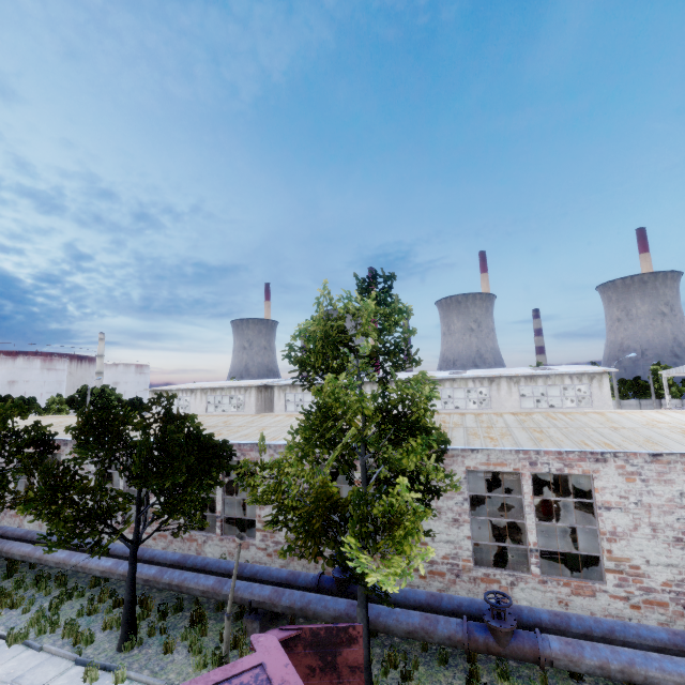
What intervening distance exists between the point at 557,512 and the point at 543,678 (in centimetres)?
1278

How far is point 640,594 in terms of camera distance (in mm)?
9836

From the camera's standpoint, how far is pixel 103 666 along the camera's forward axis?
9031 mm

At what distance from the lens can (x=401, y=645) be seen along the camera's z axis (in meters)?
9.53

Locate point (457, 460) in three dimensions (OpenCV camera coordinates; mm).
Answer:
(3979, 4090, 11844)

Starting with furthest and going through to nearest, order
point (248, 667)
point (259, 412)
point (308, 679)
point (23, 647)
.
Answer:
point (259, 412)
point (23, 647)
point (308, 679)
point (248, 667)

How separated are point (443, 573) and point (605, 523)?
5214 mm

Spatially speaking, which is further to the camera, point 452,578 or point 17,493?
point 17,493

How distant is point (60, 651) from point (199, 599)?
3776mm

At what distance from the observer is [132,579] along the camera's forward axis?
33.1 feet

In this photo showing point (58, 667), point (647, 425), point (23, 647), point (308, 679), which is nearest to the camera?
point (308, 679)

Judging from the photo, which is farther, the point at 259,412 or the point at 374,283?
the point at 259,412

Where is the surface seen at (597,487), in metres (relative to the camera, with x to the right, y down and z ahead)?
(7.80, 4.43, 10.46)

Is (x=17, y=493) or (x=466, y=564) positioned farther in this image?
(x=17, y=493)

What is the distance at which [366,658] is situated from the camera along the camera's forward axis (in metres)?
7.52

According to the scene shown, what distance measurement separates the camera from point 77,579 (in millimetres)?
13586

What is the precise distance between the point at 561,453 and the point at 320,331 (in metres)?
8.90

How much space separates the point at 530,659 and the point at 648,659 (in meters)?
2.31

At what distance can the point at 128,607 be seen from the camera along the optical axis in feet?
32.4

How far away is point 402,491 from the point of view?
21.6ft

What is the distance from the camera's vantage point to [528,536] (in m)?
10.9

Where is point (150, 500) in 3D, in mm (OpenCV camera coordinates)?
(-8949, 7353, 15953)

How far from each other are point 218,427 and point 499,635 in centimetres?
1456
